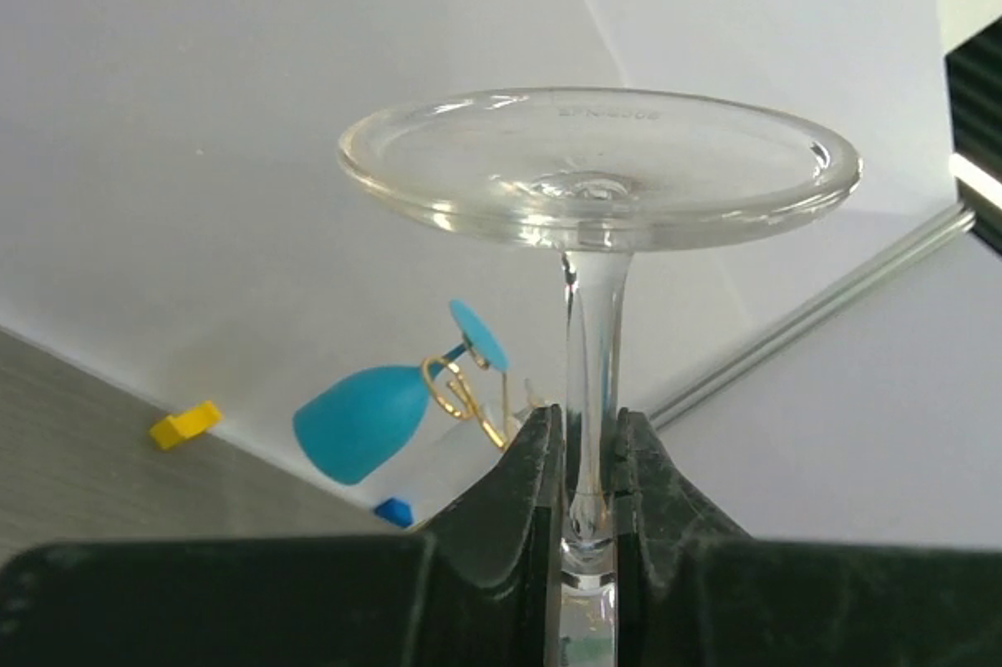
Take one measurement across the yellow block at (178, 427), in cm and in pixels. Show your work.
True size ~ 7.1 cm
Edge pixels: (156, 439), (216, 409)
Size in pixels = sqrt((216 - 156)**2 + (439 - 409)**2) = 67 px
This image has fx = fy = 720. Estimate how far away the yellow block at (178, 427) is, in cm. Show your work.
Depth = focal length * true size / size in pixels = 720 * 7.1 / 67 = 76.3 cm
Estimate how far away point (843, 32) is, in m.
0.765
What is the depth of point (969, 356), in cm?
96.7
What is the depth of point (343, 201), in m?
0.684
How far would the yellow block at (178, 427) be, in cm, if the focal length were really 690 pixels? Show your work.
Depth = focal length * true size / size in pixels = 690 * 7.1 / 67 = 73.1 cm
